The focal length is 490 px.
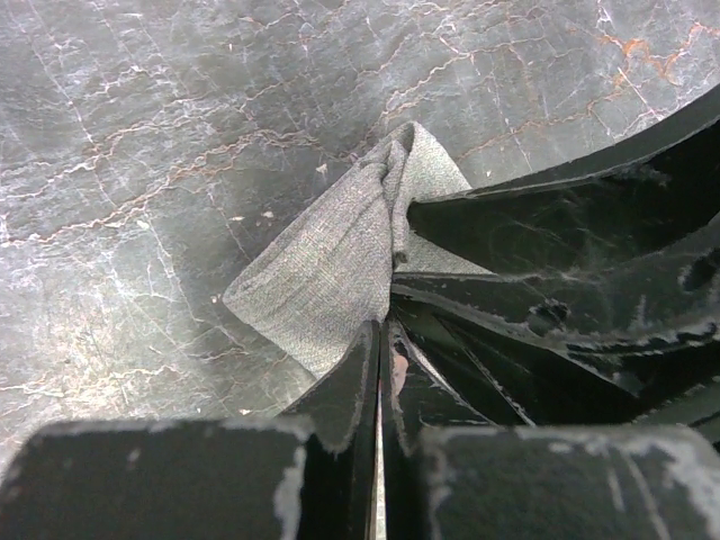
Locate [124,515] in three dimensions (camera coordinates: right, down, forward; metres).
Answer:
(-0.015, 0.015, 0.031)

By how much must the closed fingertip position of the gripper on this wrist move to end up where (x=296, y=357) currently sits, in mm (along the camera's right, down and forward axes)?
(-27, 10, 13)

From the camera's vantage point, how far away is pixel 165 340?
167mm

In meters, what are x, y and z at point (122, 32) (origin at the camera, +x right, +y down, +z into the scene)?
(-0.075, -0.076, 0.158)

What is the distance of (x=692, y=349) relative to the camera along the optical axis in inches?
2.83

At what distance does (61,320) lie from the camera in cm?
15.7

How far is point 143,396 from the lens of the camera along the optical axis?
0.544 ft

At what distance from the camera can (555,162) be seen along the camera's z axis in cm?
21.6

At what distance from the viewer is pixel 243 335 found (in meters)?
0.175

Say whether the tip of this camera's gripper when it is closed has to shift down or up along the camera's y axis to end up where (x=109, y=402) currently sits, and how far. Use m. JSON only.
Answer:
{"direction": "down", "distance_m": 0.024}

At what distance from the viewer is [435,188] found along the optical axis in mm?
169

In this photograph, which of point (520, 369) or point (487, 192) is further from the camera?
point (487, 192)

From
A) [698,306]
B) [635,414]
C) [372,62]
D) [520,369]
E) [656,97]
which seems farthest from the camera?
[656,97]

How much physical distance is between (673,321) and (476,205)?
84 mm

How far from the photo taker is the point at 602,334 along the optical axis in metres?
0.082

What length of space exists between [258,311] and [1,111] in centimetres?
9.5

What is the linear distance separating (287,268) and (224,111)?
62mm

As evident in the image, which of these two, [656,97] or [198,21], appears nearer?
[198,21]

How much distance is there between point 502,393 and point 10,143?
0.160 meters

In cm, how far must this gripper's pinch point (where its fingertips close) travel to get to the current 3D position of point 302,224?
4.3

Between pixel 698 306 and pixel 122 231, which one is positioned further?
pixel 122 231

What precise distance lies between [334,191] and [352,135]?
1.47 inches

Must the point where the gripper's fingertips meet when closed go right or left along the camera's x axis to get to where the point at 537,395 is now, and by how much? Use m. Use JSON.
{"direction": "right", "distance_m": 0.038}

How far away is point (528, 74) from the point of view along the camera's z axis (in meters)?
0.209

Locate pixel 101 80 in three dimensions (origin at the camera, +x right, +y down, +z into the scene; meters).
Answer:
(-0.081, -0.060, 0.157)

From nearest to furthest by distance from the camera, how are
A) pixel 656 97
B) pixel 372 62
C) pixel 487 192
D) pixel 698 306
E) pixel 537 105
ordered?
1. pixel 698 306
2. pixel 487 192
3. pixel 372 62
4. pixel 537 105
5. pixel 656 97

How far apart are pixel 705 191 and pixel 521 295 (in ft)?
0.167
